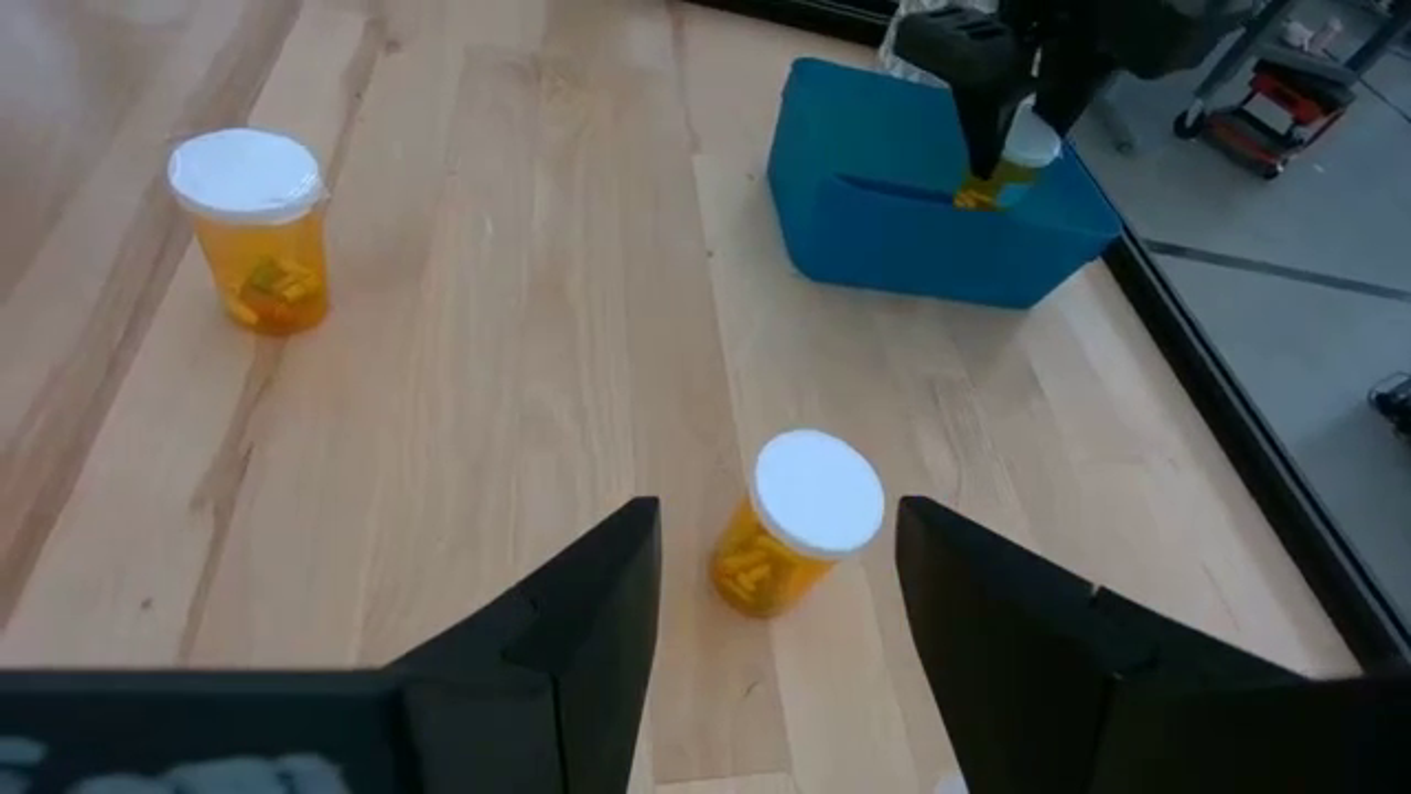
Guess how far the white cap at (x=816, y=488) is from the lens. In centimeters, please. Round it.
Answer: 23 centimeters.
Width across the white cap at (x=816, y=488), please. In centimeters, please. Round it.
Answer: About 4 centimeters across.
